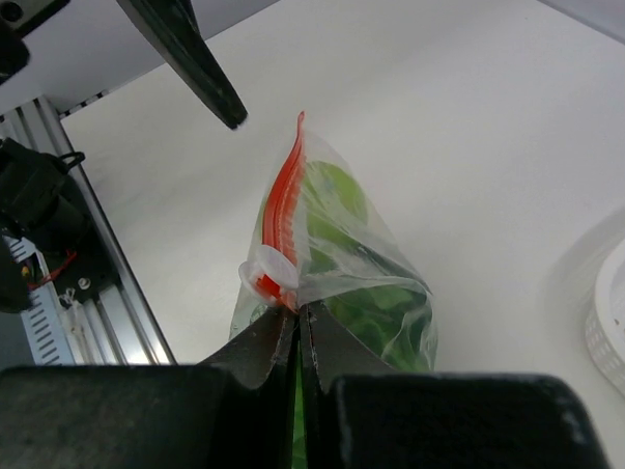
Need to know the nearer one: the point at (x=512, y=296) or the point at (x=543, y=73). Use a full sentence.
Of the point at (x=512, y=296) and the point at (x=543, y=73), the one in front from the camera's view is the point at (x=512, y=296).
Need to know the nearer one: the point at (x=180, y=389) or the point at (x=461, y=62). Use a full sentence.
Of the point at (x=180, y=389) and the point at (x=461, y=62), the one in front from the camera's view is the point at (x=180, y=389).
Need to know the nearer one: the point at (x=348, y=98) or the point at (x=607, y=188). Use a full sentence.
Of the point at (x=348, y=98) and the point at (x=607, y=188), the one in front from the camera's view is the point at (x=607, y=188).
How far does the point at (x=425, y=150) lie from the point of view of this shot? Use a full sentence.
The depth of the point at (x=425, y=150) is 51 centimetres.
